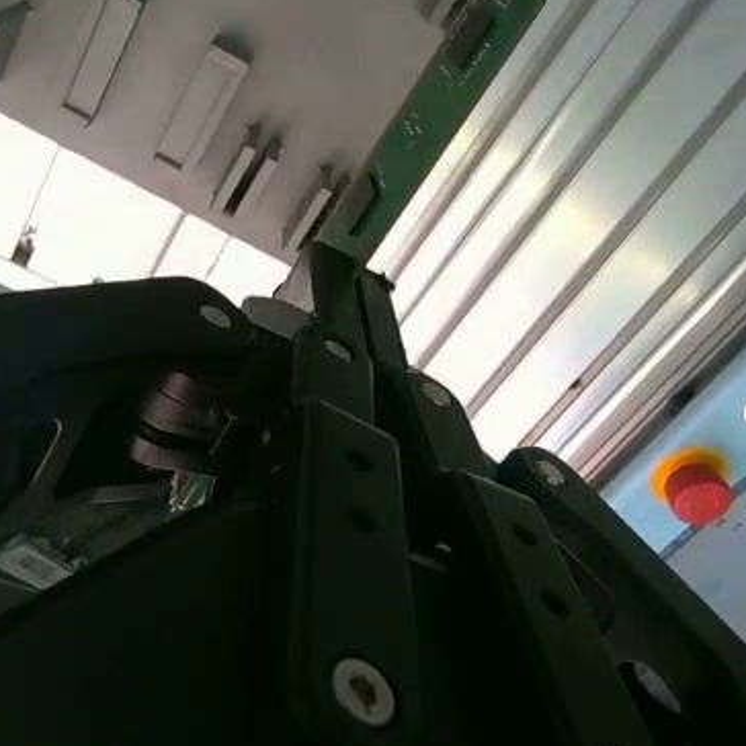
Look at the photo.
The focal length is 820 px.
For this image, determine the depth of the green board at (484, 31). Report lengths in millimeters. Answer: The camera is 170 millimeters from the green board at (484, 31).
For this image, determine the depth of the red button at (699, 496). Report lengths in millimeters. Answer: The camera is 387 millimeters from the red button at (699, 496).
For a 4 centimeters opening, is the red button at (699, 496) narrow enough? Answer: yes
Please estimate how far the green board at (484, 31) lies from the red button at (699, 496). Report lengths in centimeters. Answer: roughly 30.2 centimeters
